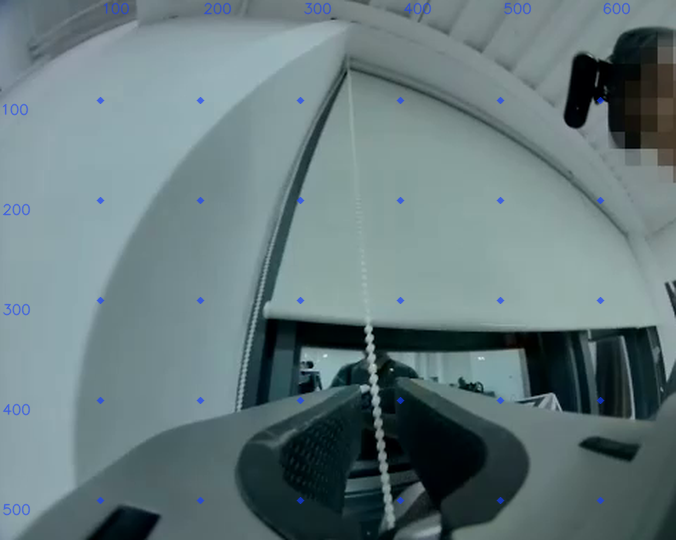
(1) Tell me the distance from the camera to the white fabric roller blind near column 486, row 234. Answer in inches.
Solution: 16.9 in
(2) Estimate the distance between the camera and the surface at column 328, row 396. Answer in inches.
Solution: 3.4 in
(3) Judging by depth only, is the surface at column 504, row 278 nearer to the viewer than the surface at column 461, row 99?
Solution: yes
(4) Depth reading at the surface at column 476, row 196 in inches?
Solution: 19.5 in
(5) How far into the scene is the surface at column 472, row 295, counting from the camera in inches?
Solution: 13.4 in
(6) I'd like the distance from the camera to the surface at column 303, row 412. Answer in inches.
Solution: 2.8 in
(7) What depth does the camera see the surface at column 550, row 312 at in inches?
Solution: 14.4 in
